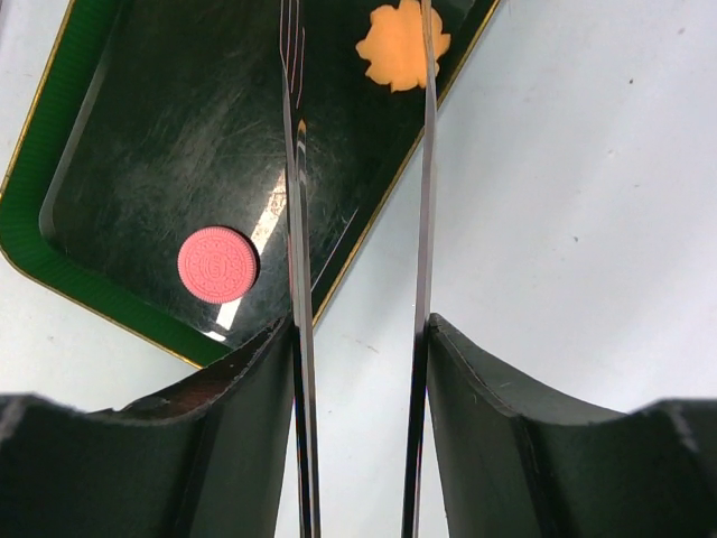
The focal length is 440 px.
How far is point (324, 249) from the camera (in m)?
0.252
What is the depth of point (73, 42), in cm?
21.9
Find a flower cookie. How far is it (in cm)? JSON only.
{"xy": [400, 47], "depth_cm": 21.5}
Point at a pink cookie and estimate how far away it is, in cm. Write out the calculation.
Pixel: (219, 266)
Endpoints: (189, 236), (245, 292)
Apparent span = √((245 − 189)² + (292 − 236)²) = 79 px
Actual span ≈ 4.4 cm
Distance from the camera = focal length × actual span ÷ apparent span = 440 × 4.4 ÷ 79 = 24.5 cm
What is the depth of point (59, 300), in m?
0.268
